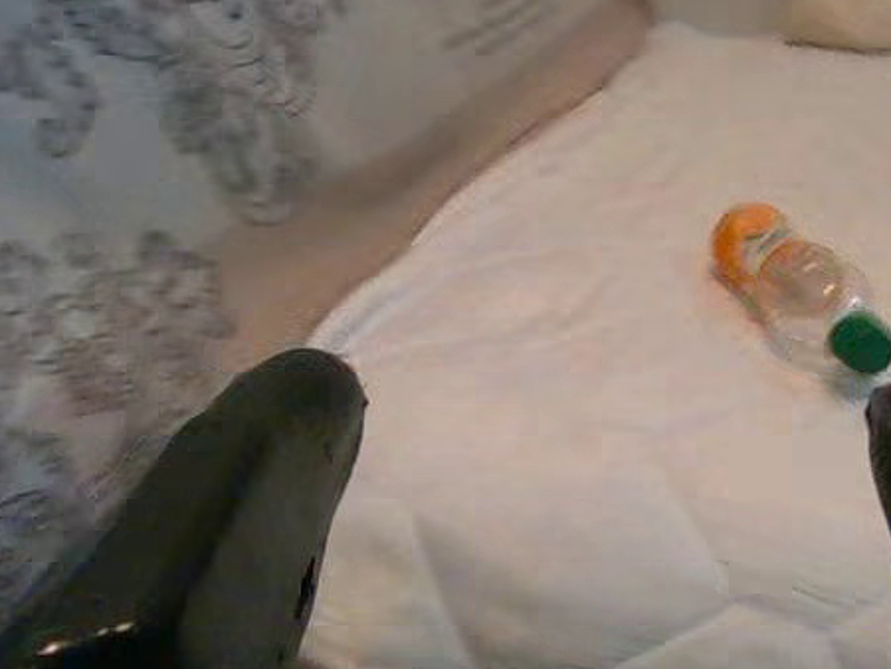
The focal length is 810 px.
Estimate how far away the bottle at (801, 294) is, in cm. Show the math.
Real span ≈ 6.2 cm
Edges: (765, 323), (844, 261)
Span in the image = √((844 - 765)² + (323 - 261)²) = 100 px
Distance from the camera = focal length · real span / span in the image = 810 · 6.2 / 100 = 50.2 cm
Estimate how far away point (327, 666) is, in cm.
38.5
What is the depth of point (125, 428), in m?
0.36
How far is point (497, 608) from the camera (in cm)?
37.8
